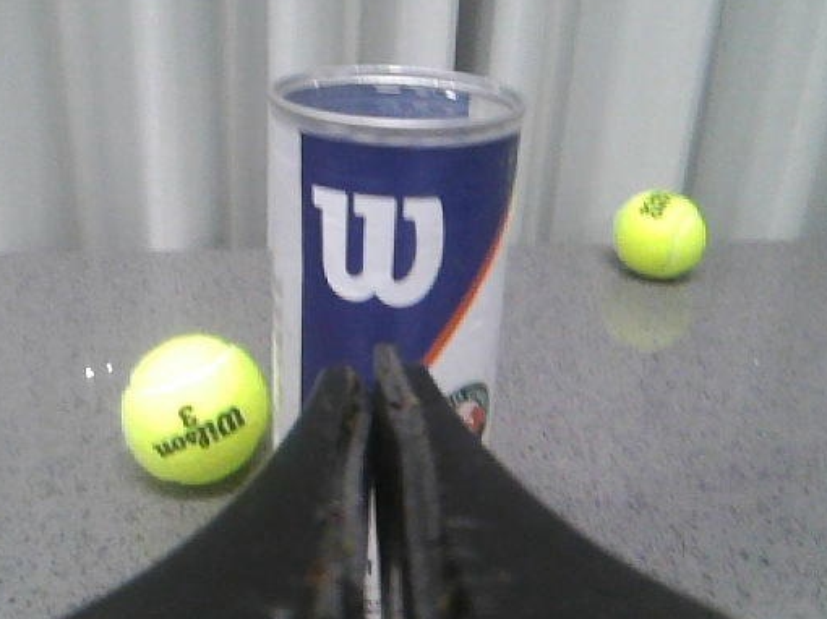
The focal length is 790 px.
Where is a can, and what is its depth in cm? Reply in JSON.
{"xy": [391, 167], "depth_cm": 20.1}
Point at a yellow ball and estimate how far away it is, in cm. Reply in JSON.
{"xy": [197, 410], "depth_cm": 35.6}
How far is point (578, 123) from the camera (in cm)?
68.4
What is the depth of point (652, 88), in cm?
65.8
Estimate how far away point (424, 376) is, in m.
0.11
